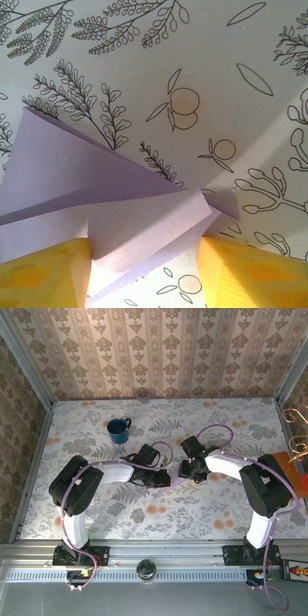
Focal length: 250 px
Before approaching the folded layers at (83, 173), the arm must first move 2.3 cm left and 2.6 cm up.
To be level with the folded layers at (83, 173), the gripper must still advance 1.1 cm.
